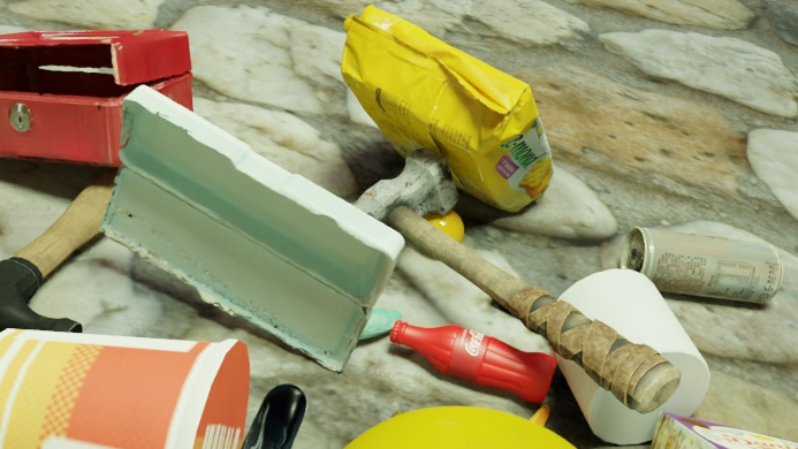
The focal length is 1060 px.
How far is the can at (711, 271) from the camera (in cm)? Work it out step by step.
Edge pixels: (621, 255), (782, 278)
Actual size parallel to the image plane ≈ 14.3 cm
Apparent size = √((782 - 621)² + (278 - 255)²) = 163 px
Depth = focal length × actual size / apparent size = 1060 × 14.3 / 163 = 93.0 cm
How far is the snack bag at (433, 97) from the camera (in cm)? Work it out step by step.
Edge pixels: (342, 56), (552, 168)
Actual size parallel to the image plane ≈ 20.0 cm
Apparent size = √((552 - 342)² + (168 - 56)²) = 238 px
Depth = focal length × actual size / apparent size = 1060 × 20.0 / 238 = 89.1 cm
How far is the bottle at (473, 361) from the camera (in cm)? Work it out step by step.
Edge pixels: (391, 329), (551, 382)
Actual size parallel to the image plane ≈ 12.1 cm
Apparent size = √((551 - 391)² + (382 - 329)²) = 169 px
Depth = focal length × actual size / apparent size = 1060 × 12.1 / 169 = 75.9 cm
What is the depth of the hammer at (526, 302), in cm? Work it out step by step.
Edge pixels: (393, 178), (677, 388)
Actual size parallel to the image plane ≈ 25.1 cm
Apparent size = √((677 - 393)² + (388 - 178)²) = 353 px
Depth = focal length × actual size / apparent size = 1060 × 25.1 / 353 = 75.4 cm
